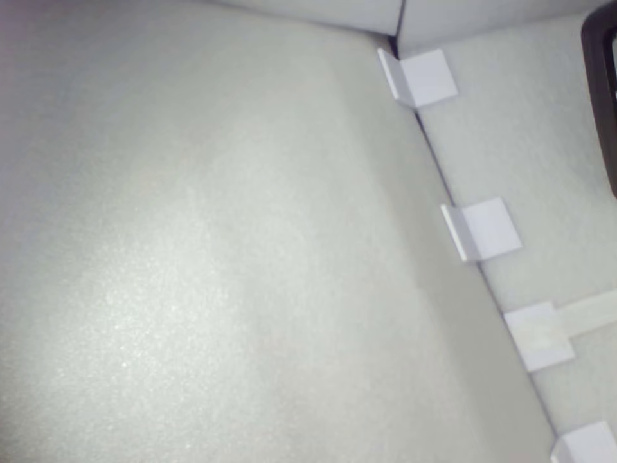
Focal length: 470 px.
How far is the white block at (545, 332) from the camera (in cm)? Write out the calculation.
Actual size ≈ 6.0 cm
Edges: (516, 345), (562, 326)
Apparent size = sqrt((562 - 516)^2 + (345 - 326)^2) = 50 px
Distance = focal length * actual size / apparent size = 470 * 6.0 / 50 = 56.4 cm
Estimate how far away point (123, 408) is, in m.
0.282
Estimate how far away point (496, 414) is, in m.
0.459
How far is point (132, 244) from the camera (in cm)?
33.1
